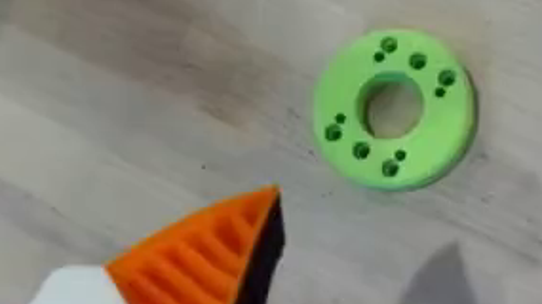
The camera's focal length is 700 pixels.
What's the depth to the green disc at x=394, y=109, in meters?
0.389m
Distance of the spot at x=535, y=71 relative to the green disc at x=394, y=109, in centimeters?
8.1cm
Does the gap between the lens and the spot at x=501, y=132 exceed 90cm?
no
